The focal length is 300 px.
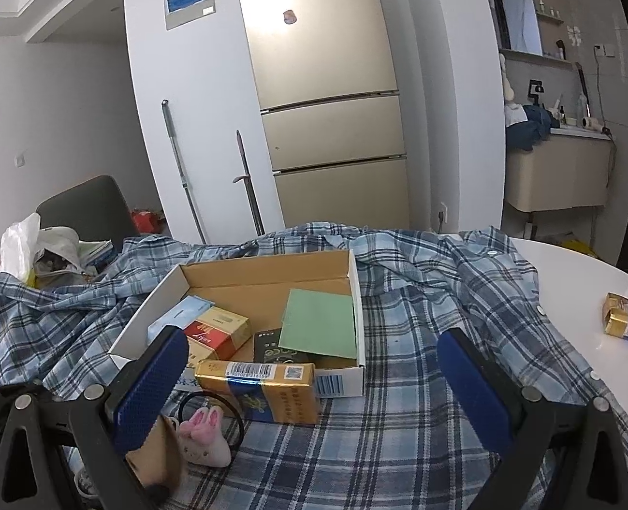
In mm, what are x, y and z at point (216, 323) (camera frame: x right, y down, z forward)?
(-100, 71, 290)

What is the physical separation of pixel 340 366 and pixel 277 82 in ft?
3.38

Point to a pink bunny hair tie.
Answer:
[205,435]

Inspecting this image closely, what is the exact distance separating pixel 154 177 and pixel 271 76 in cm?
116.7

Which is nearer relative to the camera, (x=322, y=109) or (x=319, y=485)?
(x=319, y=485)

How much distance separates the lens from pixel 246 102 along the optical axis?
144.6cm

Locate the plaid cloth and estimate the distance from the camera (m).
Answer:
(408, 452), 0.167 m

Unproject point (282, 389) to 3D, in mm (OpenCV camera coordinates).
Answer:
(-21, 90, 183)

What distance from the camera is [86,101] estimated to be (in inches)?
80.96

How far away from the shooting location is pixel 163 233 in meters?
2.80

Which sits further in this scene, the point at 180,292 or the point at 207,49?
the point at 207,49

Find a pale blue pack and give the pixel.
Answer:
(179, 314)

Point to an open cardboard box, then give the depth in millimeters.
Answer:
(263, 275), 382 millimeters

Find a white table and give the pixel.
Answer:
[573,278]

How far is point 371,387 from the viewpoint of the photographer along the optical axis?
0.746ft

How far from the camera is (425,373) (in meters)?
0.23

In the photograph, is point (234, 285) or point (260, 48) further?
point (260, 48)

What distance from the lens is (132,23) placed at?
1.18 m

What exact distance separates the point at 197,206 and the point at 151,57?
1.03m

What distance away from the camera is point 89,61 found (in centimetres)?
195.6

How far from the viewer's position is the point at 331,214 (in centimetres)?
119.4

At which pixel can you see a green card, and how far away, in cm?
(319,321), 28.5 cm

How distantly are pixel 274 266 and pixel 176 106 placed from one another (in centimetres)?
160.2
